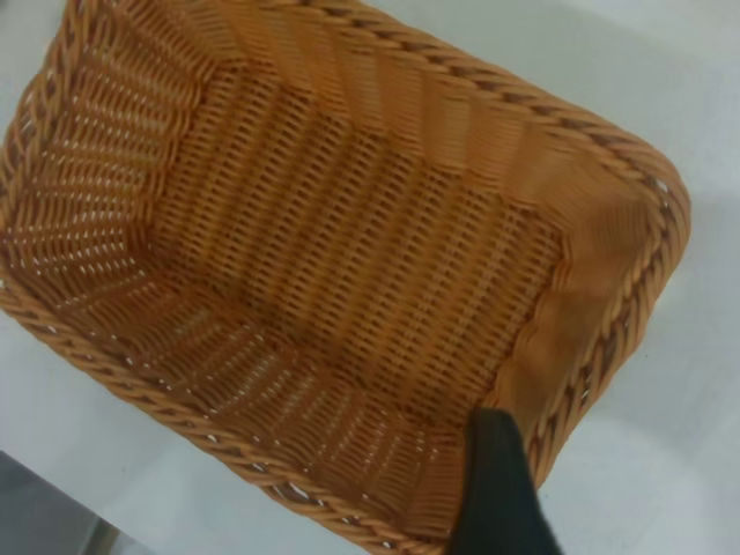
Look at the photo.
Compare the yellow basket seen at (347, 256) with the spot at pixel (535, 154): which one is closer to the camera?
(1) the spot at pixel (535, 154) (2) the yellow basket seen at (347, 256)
(1)
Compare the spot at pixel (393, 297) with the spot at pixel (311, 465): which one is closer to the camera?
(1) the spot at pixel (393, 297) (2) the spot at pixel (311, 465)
(2)
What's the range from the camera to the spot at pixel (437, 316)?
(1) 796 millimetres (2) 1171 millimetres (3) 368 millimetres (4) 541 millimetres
(3)
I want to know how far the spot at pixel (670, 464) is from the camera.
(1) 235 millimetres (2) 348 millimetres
(2)
